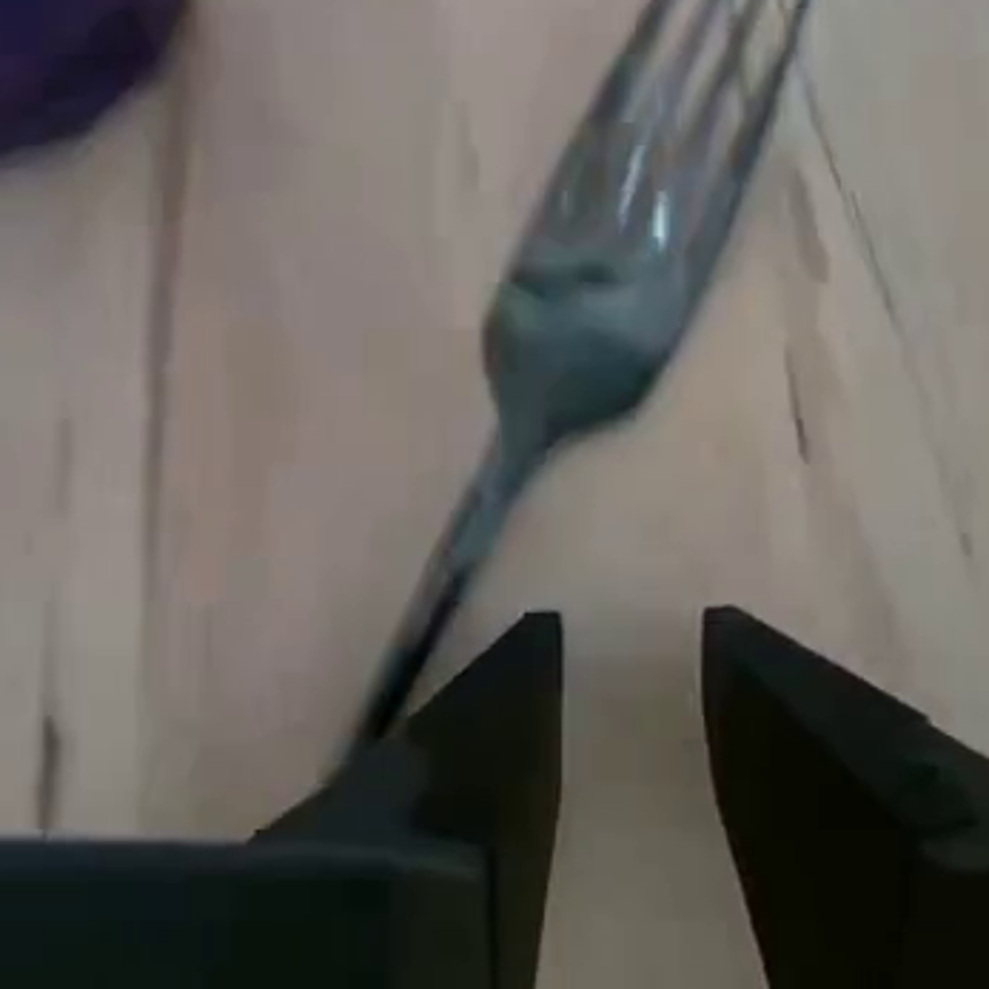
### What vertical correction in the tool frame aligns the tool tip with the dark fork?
3.7 centimetres up relative to the gripper axis.

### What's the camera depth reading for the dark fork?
Looks like 11.8 centimetres.

